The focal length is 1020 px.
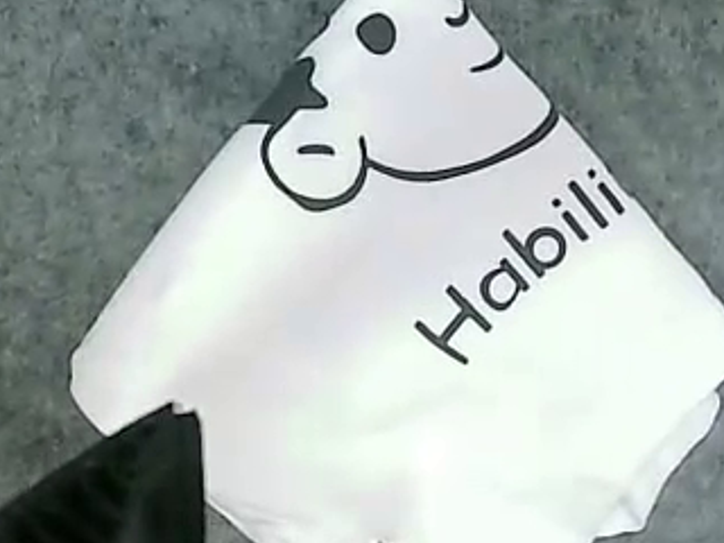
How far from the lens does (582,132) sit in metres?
0.312

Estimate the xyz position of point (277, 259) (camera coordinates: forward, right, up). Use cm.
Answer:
(26.0, -2.1, 0.3)

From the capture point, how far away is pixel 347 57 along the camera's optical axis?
261 millimetres

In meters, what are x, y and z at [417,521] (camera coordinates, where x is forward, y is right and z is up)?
(0.290, 0.016, -0.070)

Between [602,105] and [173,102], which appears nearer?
[173,102]

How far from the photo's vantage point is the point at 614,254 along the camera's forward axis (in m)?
0.303

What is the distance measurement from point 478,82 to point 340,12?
0.040 metres

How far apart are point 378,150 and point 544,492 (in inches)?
4.51

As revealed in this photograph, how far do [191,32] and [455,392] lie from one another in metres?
0.122

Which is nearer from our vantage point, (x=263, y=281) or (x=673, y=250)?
(x=263, y=281)

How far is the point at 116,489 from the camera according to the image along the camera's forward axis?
112mm

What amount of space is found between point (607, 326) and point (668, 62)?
81mm

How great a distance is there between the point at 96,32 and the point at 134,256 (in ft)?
0.191

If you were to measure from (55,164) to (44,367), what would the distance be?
5.4 centimetres

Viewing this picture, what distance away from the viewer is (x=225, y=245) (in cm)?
25.4

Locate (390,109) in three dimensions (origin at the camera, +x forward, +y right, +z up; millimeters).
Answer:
(266, 7, 41)

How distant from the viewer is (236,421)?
261 mm

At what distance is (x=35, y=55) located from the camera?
252 mm

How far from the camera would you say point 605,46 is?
0.308 metres

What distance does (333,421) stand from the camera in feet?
0.904
